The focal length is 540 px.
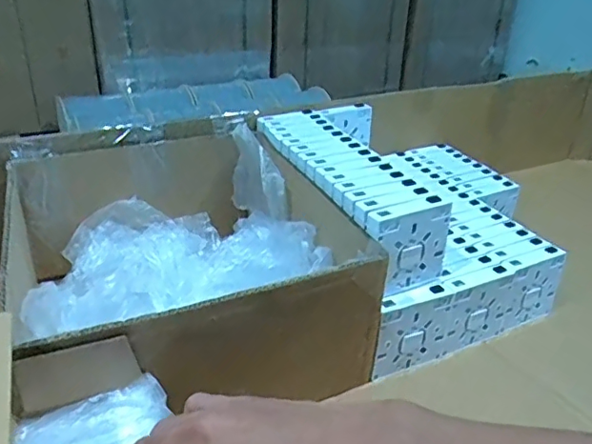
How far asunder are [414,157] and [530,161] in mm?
486

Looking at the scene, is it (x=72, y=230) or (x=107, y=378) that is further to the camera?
(x=72, y=230)

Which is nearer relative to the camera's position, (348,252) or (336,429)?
(336,429)

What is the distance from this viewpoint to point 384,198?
52.3cm

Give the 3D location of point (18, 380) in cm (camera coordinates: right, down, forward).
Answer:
(-18.1, 10.3, 35.3)

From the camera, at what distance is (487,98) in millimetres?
952

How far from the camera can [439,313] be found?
546mm

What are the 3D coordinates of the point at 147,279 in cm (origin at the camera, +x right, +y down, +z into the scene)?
(-15.2, 5.9, 55.4)

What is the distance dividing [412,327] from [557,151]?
2.562 ft

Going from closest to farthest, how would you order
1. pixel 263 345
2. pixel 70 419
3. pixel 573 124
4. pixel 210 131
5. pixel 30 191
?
pixel 70 419 < pixel 263 345 < pixel 30 191 < pixel 210 131 < pixel 573 124

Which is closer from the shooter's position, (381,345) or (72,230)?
(381,345)

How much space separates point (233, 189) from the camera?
0.724 metres

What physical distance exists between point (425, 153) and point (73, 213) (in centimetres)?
52.9

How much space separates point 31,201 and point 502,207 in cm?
60.2

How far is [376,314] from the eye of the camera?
0.500 meters

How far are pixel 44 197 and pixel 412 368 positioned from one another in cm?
45.1

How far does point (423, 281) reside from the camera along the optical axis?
54.4 centimetres

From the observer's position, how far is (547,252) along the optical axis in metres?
0.618

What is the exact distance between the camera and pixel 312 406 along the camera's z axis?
0.279 metres

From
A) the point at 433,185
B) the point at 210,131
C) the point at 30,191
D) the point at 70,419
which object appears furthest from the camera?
the point at 433,185

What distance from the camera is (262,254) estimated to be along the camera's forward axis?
606 mm

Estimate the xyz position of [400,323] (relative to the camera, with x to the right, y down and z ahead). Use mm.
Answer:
(102, 99, 526)

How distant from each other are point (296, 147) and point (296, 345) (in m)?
0.253
